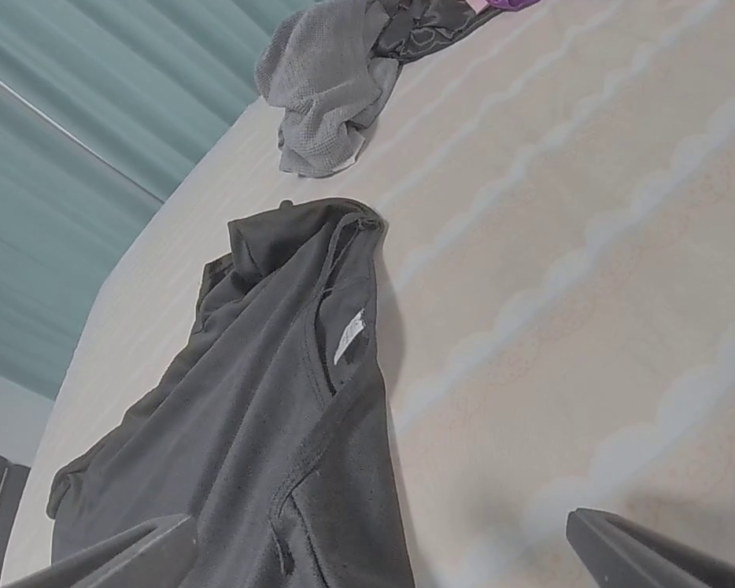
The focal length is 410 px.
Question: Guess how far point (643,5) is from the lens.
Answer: About 226 millimetres.

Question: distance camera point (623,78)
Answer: It's about 204 millimetres away.

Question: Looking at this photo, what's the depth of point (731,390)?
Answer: Approximately 100 millimetres.

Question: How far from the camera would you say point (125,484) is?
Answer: I'd say 336 millimetres.

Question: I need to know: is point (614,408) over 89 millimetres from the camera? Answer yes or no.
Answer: Yes

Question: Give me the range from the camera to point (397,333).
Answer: Looks like 218 millimetres.

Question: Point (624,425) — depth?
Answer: The depth is 119 millimetres.

